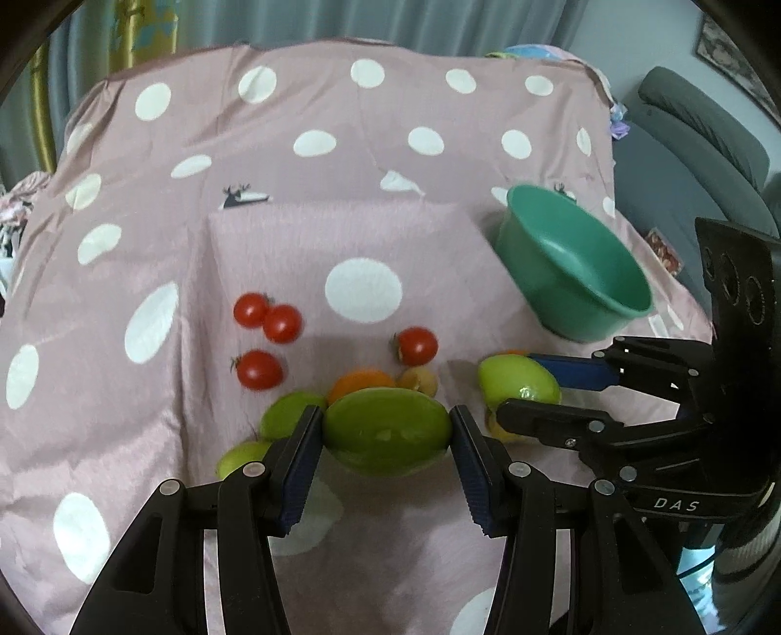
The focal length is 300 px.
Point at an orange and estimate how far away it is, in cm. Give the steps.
Position in the image: (364, 378)
Endpoints: (330, 391), (388, 375)
Size in pixels = √((388 − 330)² + (391 − 375)²) = 60 px
Physical size ≈ 3.5 cm
Depth = focal length × physical size ÷ size in pixels = 300 × 3.5 ÷ 60 = 17.5 cm
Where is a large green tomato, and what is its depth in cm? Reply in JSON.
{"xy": [378, 431], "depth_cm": 9.9}
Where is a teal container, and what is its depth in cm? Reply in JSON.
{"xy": [584, 285], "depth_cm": 20.1}
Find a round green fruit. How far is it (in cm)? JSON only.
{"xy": [280, 419], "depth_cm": 15.8}
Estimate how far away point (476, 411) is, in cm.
21.1
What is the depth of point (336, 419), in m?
0.105
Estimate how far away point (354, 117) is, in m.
0.417
